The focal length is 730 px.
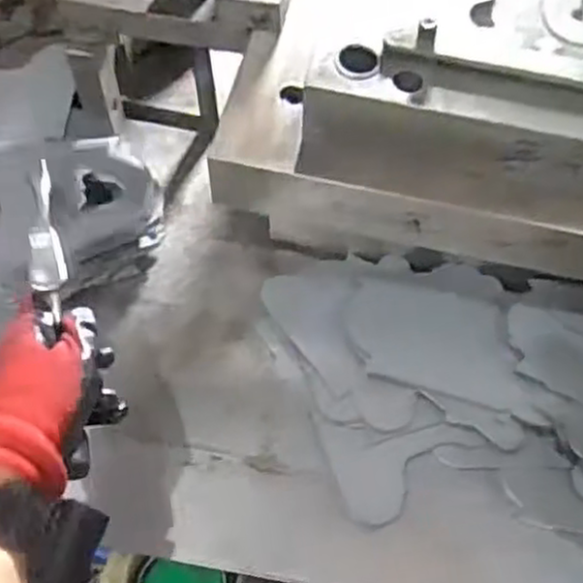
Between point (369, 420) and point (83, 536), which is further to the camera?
point (369, 420)

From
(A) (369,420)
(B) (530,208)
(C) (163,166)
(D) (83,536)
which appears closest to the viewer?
(D) (83,536)

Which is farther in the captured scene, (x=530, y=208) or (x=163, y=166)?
(x=163, y=166)

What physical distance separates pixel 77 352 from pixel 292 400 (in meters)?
0.20

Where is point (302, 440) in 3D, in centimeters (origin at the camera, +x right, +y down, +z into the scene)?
(0.9, 12.0, 57.1)

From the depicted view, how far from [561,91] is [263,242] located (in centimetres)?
27.3

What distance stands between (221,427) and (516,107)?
1.032 feet

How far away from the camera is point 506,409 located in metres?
0.56

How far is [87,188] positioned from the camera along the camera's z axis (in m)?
0.65

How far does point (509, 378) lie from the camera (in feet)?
1.87

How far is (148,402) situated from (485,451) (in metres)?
0.27

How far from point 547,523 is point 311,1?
1.399ft

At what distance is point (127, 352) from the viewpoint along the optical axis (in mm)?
609

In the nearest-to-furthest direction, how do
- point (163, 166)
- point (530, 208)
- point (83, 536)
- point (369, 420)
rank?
point (83, 536), point (530, 208), point (369, 420), point (163, 166)

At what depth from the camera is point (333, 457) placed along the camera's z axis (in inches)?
22.09

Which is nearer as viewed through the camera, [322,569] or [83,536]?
[83,536]

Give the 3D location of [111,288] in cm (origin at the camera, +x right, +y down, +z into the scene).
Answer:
(-15.3, 0.1, 64.3)

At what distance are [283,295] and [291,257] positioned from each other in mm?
55

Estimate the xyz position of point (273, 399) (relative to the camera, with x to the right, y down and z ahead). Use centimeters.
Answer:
(-1.4, 9.0, 59.0)

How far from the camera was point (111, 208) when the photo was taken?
624 mm

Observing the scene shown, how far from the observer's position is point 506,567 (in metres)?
0.53

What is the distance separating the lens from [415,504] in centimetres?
54.6

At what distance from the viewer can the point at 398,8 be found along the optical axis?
54.0 cm
